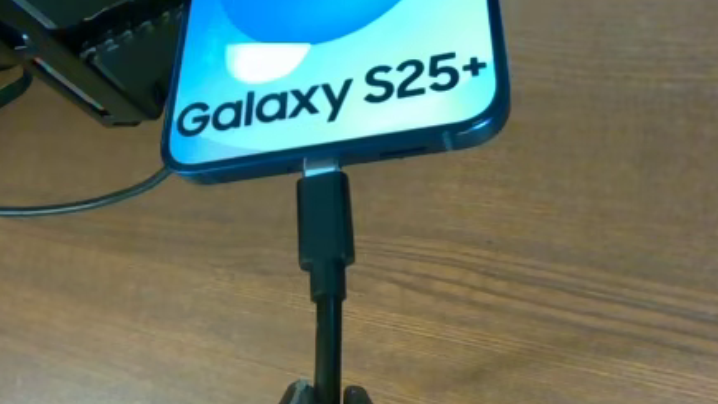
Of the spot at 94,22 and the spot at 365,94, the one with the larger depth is the spot at 94,22.
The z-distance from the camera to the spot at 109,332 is forty-one centimetres.
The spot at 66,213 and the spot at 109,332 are thirteen centimetres apart.
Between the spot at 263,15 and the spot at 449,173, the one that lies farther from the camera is the spot at 449,173.
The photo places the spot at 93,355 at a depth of forty-one centimetres.
